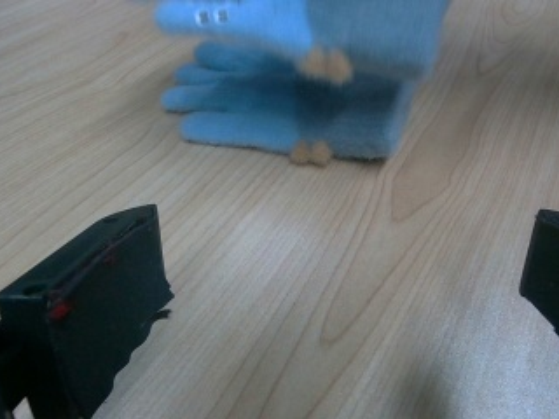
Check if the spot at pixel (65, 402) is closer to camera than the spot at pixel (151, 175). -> yes
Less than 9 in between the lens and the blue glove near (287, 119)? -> yes
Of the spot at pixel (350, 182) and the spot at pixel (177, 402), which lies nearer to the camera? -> The spot at pixel (177, 402) is in front.
